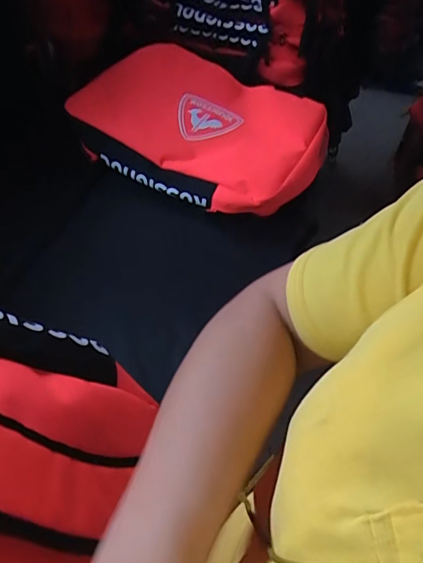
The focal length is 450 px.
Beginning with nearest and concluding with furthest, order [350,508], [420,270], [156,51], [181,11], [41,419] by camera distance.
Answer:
[350,508]
[420,270]
[41,419]
[156,51]
[181,11]

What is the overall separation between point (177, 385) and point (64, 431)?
0.447 feet

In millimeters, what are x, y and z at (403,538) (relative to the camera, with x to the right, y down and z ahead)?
(75, 100, 175)

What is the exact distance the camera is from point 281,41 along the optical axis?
3.436 ft

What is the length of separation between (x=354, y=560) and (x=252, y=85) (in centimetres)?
105.4

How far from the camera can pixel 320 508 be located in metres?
0.200

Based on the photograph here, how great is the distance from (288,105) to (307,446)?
93.6 cm

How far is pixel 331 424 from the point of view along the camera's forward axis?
8.39 inches

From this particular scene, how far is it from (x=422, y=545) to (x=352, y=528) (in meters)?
0.028

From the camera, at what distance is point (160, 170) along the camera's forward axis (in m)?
0.859

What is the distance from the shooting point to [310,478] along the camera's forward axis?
0.209 m

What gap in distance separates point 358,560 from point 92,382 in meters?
0.325

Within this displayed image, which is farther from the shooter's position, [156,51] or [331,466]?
[156,51]

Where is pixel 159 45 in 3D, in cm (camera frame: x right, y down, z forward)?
(-11.8, -53.7, 101.6)

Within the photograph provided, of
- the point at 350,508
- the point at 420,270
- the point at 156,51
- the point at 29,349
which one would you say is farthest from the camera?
the point at 156,51

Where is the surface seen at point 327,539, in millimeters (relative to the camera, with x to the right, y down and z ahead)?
(50, 112, 194)

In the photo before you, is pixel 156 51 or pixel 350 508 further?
pixel 156 51

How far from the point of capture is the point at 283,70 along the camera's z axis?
1.079 metres

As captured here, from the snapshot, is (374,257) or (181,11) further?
(181,11)

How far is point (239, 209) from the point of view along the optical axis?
33.22 inches

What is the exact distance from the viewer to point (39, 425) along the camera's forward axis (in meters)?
0.360

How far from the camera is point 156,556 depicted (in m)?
0.210

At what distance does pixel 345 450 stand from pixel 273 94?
38.92 inches
